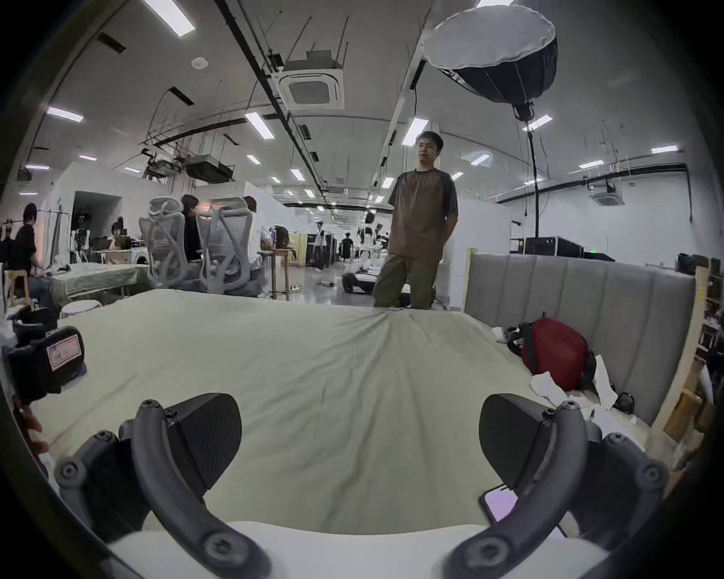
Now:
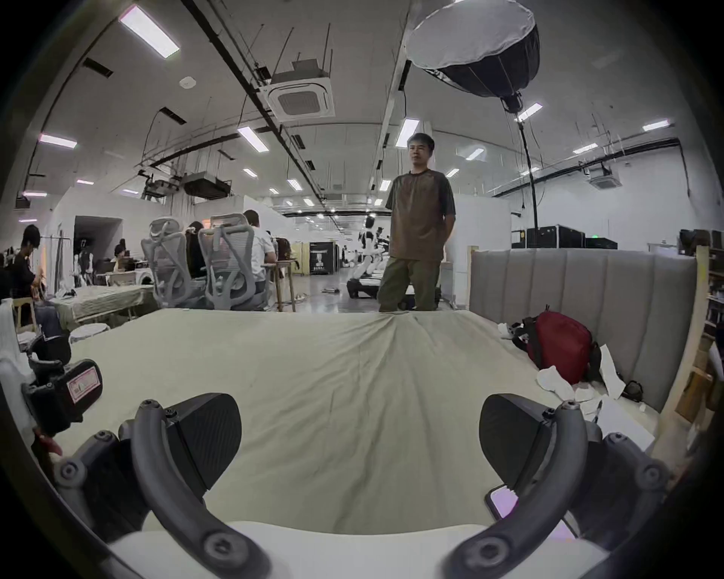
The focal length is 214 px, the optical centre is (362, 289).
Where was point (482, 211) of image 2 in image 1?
[483, 216]
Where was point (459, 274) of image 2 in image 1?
[454, 277]
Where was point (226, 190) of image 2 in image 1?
[228, 175]
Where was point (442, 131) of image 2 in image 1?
[449, 134]
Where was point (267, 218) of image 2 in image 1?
[267, 206]
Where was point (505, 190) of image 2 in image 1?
[508, 197]
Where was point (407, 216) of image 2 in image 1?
[410, 213]
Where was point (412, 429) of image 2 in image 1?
[405, 426]
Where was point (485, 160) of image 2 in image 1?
[490, 166]
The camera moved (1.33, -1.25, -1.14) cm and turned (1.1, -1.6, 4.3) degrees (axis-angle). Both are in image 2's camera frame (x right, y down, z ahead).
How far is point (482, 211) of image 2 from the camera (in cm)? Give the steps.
Match in image 1: (483, 216)
Lens distortion: too large to triangulate
Depth ≈ 282.3 cm
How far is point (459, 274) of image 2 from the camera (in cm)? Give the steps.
Match in image 1: (454, 277)
Lens distortion: small
With the camera's turn undone = (454, 277) rotated by (-1.1, 1.6, -4.3) degrees = (460, 274)
Parallax in x = 460 - 459 = 1 px, too small to triangulate
Depth ≈ 302.8 cm
